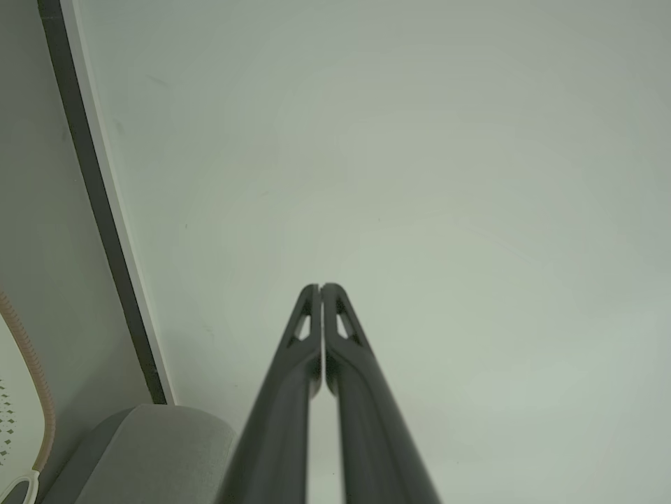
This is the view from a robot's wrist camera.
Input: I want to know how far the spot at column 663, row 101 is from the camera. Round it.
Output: Approx. 63 cm
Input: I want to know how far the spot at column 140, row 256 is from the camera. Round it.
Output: Approx. 74 cm
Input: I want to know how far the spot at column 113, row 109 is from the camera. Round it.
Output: Approx. 62 cm
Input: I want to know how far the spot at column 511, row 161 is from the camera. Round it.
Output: Approx. 68 cm
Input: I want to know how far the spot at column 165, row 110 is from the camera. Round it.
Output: Approx. 62 cm
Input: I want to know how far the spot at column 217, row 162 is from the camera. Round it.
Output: Approx. 66 cm
